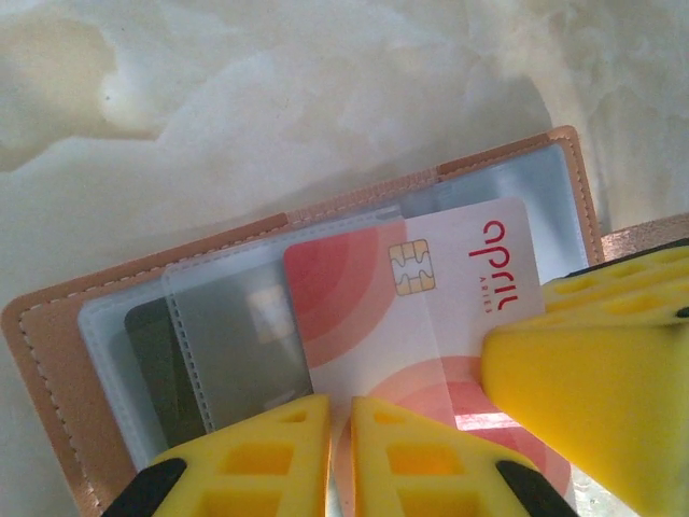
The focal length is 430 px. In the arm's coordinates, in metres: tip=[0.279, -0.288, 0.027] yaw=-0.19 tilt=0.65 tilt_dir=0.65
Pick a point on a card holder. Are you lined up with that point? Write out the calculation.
Card holder: pixel (41, 331)
Where the gripper would land if it went straight down: (340, 416)
Gap right in the image ~ -0.058 m
Gap up in the image ~ 0.020 m
Image right, in the arm's axes = (cos(yaw), sin(yaw)) = (cos(-0.19), sin(-0.19)) = (0.982, -0.189)
Image up, in the arm's axes = (-sin(yaw), cos(yaw)) = (0.189, 0.982)
Move = gap right * image right + gap up * image up = -0.058 * (0.982, -0.189) + 0.020 * (0.189, 0.982) = (-0.053, 0.031) m
New position = tip + move = (0.279, -0.288) + (-0.053, 0.031) = (0.226, -0.257) m
Length of the move = sqrt((-0.053)**2 + 0.031**2) = 0.061 m
Lined up (within 0.02 m)? 0.061 >= 0.02, so no
